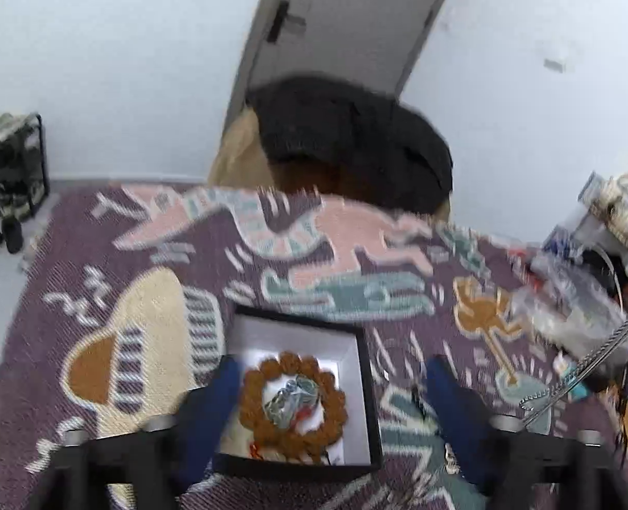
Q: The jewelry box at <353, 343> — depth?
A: roughly 24.3 centimetres
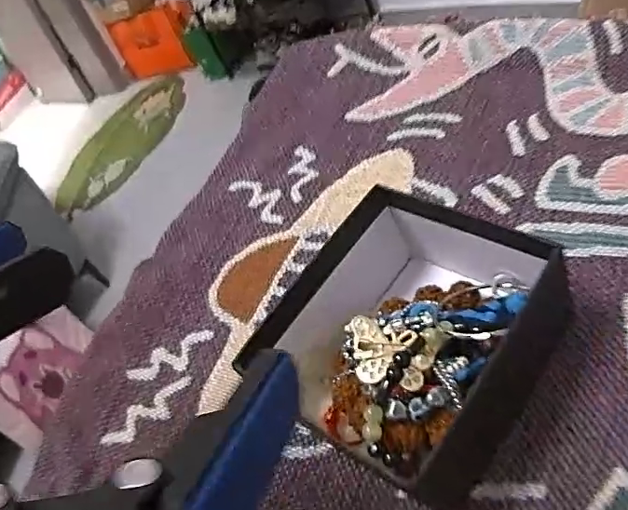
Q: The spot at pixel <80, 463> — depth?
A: roughly 32.7 centimetres
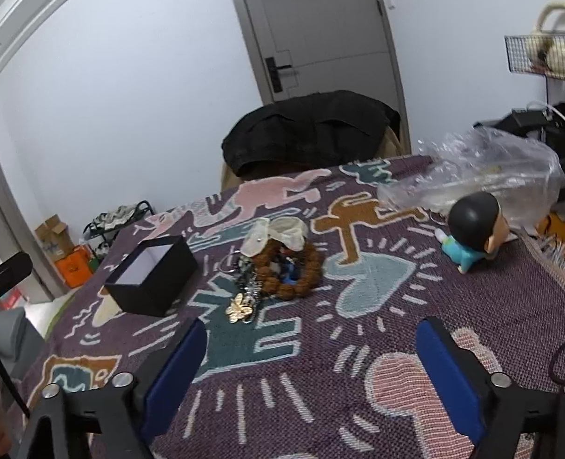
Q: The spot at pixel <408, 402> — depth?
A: roughly 17.7 centimetres
